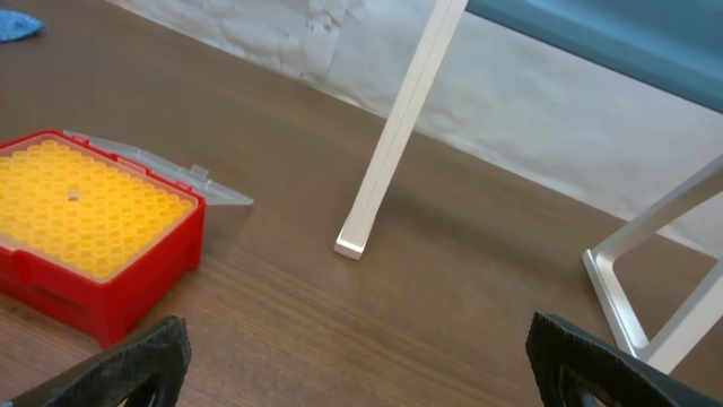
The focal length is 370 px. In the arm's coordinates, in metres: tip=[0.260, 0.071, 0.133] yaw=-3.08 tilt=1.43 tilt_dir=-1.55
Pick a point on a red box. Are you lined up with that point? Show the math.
Red box: at (92, 221)
Spot straight below the gripper: below the picture
Offset right in the picture ≈ -0.131 m
Offset up in the picture ≈ 0.096 m
Picture right, in the arm's axes = (cos(yaw), sin(yaw)) = (cos(-3.08), sin(-3.08)) = (-0.998, -0.062)
Picture up, in the arm's axes = (-sin(yaw), cos(yaw)) = (0.062, -0.998)
Move = offset right * picture right + offset up * picture up = -0.131 * (-0.998, -0.062) + 0.096 * (0.062, -0.998) = (0.137, -0.088) m
New position = tip + move = (0.260, 0.071) + (0.137, -0.088) = (0.397, -0.017) m
Distance to move = sqrt(0.137^2 + (-0.088)^2) = 0.163 m
Lined up (within 0.02 m)? 0.163 >= 0.02, so no
